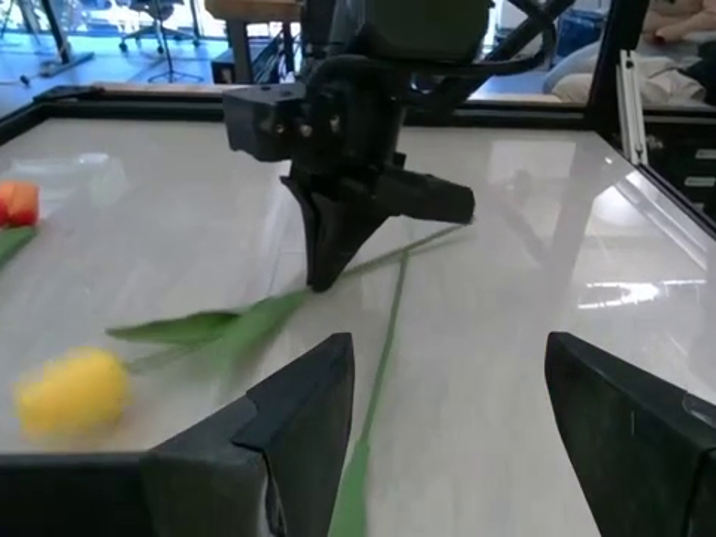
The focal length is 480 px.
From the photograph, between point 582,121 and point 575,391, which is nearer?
point 575,391

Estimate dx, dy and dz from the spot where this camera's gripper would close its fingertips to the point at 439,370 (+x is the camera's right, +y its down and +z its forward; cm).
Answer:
(2.9, 4.3, 18.6)

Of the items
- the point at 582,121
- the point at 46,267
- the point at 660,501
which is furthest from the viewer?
the point at 582,121

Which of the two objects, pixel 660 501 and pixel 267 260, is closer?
pixel 660 501

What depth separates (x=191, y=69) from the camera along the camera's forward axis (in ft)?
13.025

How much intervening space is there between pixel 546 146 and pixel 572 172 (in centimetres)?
8.2

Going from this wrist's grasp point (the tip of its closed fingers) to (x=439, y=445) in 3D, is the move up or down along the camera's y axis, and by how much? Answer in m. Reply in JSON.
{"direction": "down", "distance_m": 0.072}

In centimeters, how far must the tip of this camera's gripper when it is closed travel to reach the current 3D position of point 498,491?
15.5

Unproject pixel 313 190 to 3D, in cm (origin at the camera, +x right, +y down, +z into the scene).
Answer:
(-2.6, -4.8, 30.2)

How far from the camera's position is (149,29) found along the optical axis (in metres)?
4.336

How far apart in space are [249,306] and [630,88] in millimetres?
552

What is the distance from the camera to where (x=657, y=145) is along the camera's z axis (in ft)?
2.136

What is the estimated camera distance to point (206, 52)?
428.9cm

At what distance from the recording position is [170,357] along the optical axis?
1.005 feet

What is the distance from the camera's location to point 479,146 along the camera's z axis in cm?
60.0

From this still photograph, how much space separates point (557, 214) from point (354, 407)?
0.302 metres

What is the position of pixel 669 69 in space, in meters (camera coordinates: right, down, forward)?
(1.164, -0.748, 1.697)

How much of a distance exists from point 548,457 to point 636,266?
221 millimetres

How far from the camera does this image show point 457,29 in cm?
21.6

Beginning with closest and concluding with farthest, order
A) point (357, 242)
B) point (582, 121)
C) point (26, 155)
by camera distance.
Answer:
point (357, 242) → point (26, 155) → point (582, 121)

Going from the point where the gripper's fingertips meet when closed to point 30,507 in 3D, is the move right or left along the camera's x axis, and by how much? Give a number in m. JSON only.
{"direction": "left", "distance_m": 0.046}

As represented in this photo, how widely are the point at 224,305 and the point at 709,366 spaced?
32.7 cm

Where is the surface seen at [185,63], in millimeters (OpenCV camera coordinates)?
(-1407, -1689, 4132)

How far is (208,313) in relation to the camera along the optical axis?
0.329 metres

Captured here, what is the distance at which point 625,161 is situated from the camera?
1.855ft

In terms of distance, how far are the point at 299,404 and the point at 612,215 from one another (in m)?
0.467

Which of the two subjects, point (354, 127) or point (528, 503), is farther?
point (354, 127)
